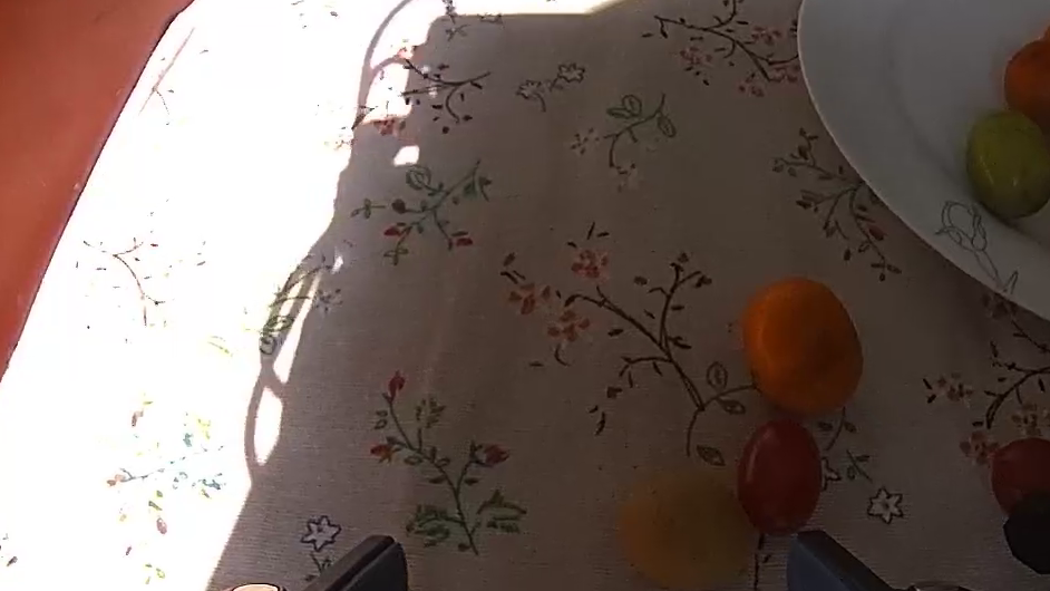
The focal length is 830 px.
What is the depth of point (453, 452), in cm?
20.5
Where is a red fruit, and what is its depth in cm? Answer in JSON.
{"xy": [778, 466], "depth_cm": 18.5}
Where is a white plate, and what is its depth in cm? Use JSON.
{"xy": [914, 18], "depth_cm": 27.1}
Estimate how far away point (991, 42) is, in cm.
26.7
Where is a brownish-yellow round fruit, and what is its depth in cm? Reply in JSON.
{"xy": [686, 532], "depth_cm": 17.5}
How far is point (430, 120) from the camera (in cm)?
26.5
